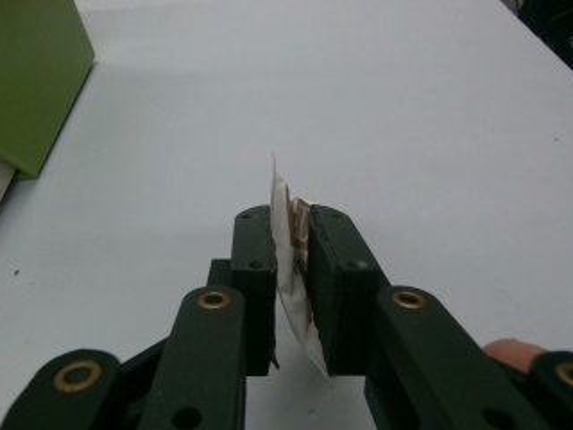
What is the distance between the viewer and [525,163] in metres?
0.186

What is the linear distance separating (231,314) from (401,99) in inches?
7.48

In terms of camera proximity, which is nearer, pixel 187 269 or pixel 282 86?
pixel 187 269

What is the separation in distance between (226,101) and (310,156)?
0.069m

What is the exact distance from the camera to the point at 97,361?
2.18 inches

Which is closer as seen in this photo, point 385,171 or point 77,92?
point 385,171

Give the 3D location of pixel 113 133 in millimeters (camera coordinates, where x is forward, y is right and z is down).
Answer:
(208, -95, -45)

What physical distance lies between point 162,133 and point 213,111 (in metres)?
0.032

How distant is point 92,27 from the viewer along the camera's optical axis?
29.8cm

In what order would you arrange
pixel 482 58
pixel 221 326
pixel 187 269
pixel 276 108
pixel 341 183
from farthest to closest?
1. pixel 482 58
2. pixel 276 108
3. pixel 341 183
4. pixel 187 269
5. pixel 221 326

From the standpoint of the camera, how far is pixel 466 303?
14.1 cm

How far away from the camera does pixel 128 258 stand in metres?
0.154

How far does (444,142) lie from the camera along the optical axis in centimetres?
19.7

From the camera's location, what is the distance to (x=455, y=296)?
143 millimetres

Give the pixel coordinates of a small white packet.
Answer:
(285, 215)

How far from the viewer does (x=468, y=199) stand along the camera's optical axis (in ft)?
0.565

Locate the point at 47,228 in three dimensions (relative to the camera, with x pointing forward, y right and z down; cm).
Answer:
(16.5, -10.6, 0.6)

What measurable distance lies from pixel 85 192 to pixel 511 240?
0.611 ft
